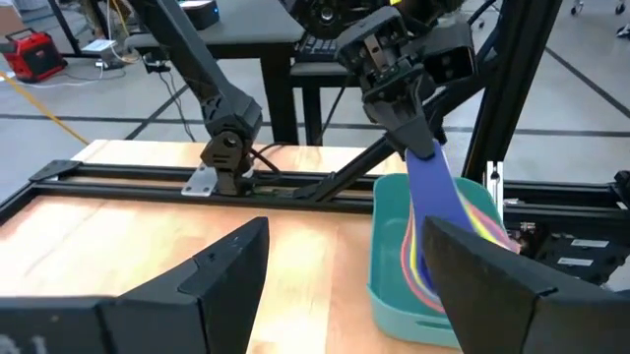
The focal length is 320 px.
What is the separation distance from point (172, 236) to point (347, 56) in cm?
35.9

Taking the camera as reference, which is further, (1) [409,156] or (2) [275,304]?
(2) [275,304]

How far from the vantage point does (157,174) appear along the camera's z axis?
55.0 centimetres

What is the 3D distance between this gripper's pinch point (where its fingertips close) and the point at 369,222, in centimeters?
36.1

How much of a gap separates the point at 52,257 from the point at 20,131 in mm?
2948

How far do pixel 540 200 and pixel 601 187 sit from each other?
3.65 inches

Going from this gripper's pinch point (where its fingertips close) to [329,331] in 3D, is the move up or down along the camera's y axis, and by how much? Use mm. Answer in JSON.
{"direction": "down", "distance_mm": 146}

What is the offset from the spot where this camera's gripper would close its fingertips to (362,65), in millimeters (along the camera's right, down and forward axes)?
(30, -120, 172)

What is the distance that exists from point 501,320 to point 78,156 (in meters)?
0.761

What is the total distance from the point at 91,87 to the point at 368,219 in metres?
3.735

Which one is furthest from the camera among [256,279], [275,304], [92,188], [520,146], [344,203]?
[520,146]

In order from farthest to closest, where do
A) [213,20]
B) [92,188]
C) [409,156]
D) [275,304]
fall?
1. [213,20]
2. [92,188]
3. [275,304]
4. [409,156]

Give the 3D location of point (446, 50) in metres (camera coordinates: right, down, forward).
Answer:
(0.122, -0.122, 0.299)

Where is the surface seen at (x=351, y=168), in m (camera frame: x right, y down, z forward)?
(0.047, -0.015, 0.434)

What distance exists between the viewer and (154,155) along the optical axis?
2.012 feet

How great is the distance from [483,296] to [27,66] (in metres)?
4.474

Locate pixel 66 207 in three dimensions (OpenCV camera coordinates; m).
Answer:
(-0.418, 0.047, 0.525)

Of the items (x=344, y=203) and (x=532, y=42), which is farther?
(x=344, y=203)

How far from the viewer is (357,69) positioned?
286 mm

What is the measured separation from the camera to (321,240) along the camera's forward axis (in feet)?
1.455

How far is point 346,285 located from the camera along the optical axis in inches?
15.22

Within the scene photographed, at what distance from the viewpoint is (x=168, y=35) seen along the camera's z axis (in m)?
0.375

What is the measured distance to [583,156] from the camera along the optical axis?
1.734 m

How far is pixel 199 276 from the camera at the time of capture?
0.214 feet

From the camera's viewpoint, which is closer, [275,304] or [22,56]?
[275,304]

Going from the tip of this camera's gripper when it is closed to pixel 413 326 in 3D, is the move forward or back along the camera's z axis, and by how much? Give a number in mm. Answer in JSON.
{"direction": "forward", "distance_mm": 191}

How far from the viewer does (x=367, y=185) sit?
49.8 centimetres
